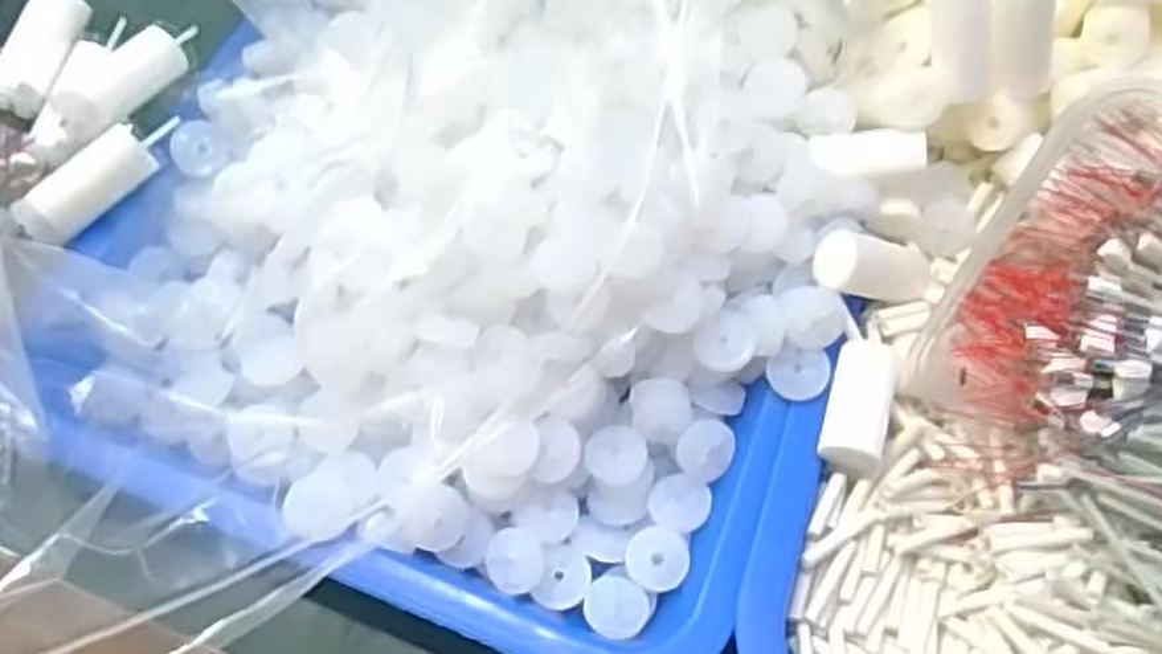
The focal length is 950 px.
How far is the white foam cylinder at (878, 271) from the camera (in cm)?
32.5
